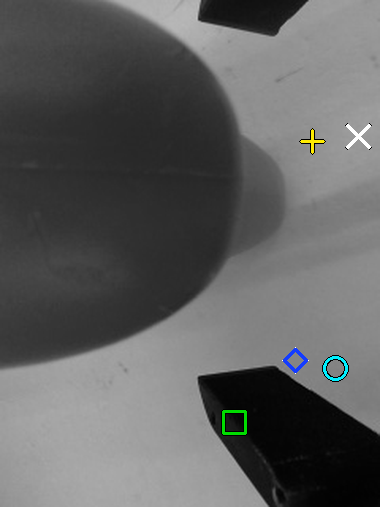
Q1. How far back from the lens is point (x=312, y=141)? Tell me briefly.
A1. 17 cm.

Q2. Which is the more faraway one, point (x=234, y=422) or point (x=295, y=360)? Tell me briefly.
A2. Point (x=295, y=360), by depth.

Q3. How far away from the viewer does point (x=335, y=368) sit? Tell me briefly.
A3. It's roughly 18 cm from the lens.

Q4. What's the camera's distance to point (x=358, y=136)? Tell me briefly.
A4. The depth is 16 cm.

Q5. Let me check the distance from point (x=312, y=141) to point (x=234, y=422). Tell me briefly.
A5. Around 14 cm, point to point.

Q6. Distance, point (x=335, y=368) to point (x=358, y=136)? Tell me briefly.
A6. Around 12 cm.

